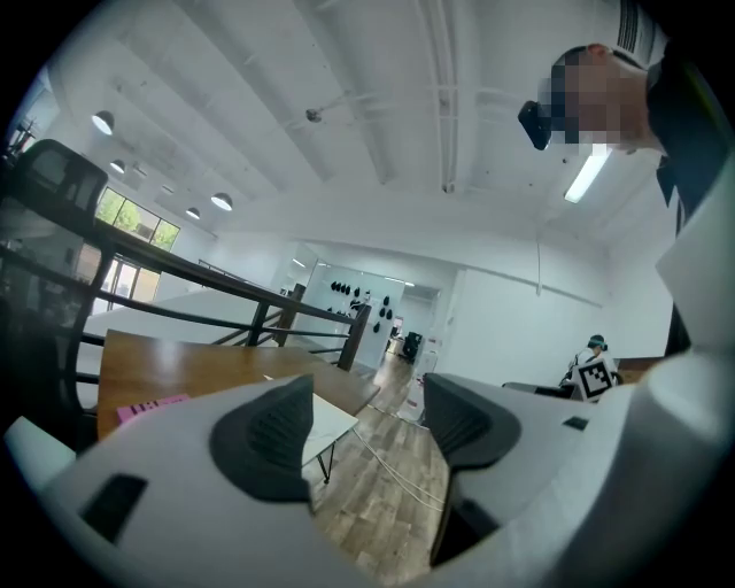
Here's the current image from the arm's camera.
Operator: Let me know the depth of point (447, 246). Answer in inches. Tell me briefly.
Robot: Point (447, 246) has a depth from the camera of 87.4 in.
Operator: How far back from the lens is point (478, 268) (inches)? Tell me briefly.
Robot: The z-distance from the camera to point (478, 268) is 79.8 in.
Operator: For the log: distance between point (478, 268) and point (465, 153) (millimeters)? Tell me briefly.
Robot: Point (478, 268) and point (465, 153) sit about 1524 mm from each other.
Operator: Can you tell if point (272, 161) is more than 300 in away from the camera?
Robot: No.
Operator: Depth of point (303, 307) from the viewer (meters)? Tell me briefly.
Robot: The camera sees point (303, 307) at a depth of 1.251 m.
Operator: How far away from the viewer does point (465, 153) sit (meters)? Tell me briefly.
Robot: The camera sees point (465, 153) at a depth of 1.703 m.
